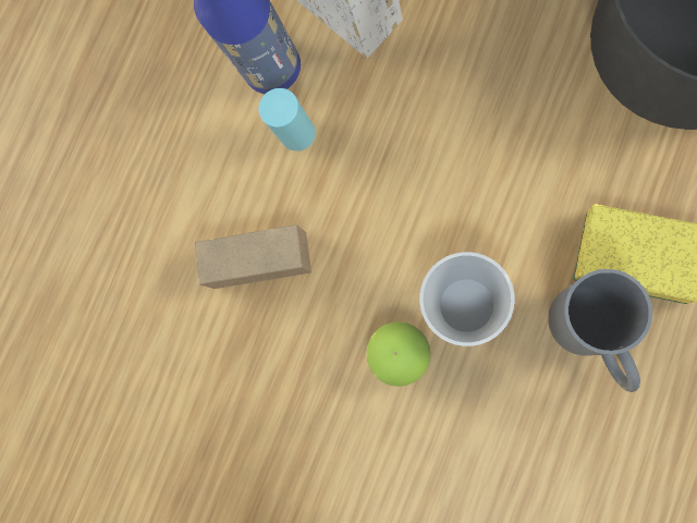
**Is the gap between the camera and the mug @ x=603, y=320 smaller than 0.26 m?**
nope

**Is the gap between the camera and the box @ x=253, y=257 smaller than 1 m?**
yep

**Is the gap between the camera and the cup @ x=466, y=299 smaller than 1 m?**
yep

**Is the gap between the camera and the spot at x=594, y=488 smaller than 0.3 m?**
nope

